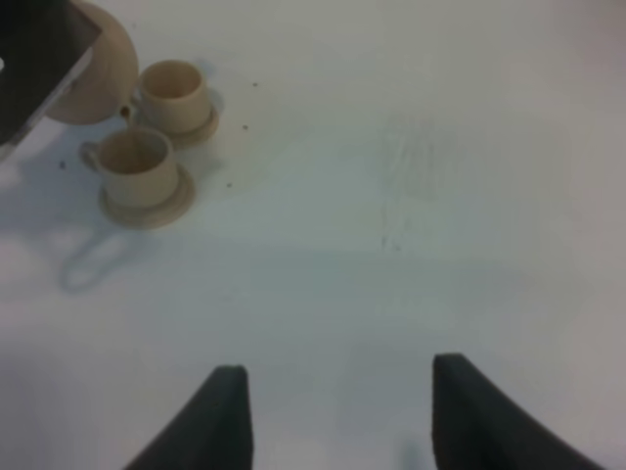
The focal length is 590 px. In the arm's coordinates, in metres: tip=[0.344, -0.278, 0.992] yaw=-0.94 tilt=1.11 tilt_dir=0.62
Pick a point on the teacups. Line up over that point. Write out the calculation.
Teacups: pixel (136, 164)
Where the gripper would land: below the image
Offset right in the image ≈ -0.125 m
Offset up in the image ≈ 0.293 m
Image right, in the arm's axes = (cos(yaw), sin(yaw)) = (cos(-0.94), sin(-0.94)) = (0.590, -0.808)
Image up, in the arm's axes = (-sin(yaw), cos(yaw)) = (0.808, 0.590)
Move = offset right * image right + offset up * image up = -0.125 * (0.590, -0.808) + 0.293 * (0.808, 0.590) = (0.163, 0.274) m
Target = tip + move = (0.344, -0.278) + (0.163, 0.274) = (0.507, -0.004) m
Distance to move = sqrt(0.163^2 + 0.274^2) = 0.319 m
Lined up before moving (within 0.02 m)? 0.319 >= 0.02, so no
